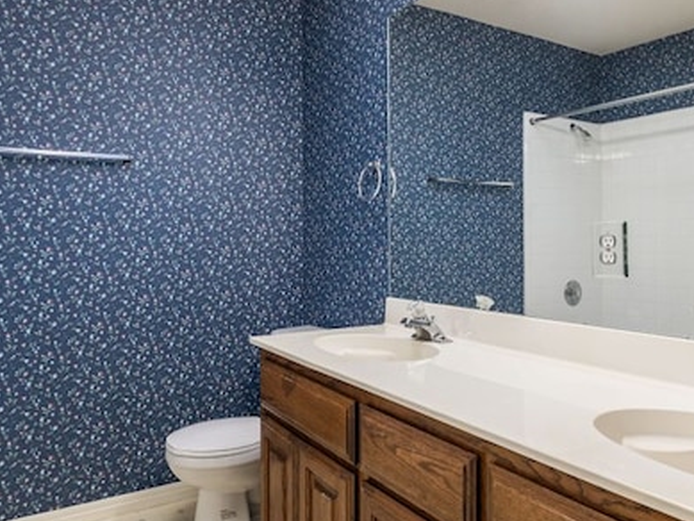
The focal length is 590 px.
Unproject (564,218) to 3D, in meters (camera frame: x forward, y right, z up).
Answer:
(1.63, 0.61, 0.12)

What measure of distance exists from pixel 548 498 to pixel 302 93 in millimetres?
2364

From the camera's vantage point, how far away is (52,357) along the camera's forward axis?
2.40 meters

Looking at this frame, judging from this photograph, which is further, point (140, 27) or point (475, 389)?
point (140, 27)

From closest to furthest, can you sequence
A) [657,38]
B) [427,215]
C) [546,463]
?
1. [546,463]
2. [657,38]
3. [427,215]

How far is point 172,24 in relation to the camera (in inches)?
101

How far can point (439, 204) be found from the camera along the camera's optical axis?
2.08m

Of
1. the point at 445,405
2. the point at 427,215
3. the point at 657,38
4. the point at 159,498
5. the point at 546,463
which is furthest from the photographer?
the point at 159,498

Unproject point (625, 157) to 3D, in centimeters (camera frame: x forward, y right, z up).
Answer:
(145, 69, 26)

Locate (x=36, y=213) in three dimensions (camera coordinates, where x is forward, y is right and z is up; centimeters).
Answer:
(234, -120, 18)

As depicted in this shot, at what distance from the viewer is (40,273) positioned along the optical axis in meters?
2.36

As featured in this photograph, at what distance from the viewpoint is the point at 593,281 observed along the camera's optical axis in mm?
1531

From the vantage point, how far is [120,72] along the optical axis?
2.47 meters

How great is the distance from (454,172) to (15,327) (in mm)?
1753

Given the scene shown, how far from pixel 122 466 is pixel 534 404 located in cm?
199

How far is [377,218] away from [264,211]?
0.67m

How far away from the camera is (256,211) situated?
110 inches

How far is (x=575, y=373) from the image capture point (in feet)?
4.72

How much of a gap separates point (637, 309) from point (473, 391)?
0.48 metres

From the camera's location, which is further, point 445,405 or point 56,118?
point 56,118

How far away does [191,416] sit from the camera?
268 cm

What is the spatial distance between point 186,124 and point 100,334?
0.96m
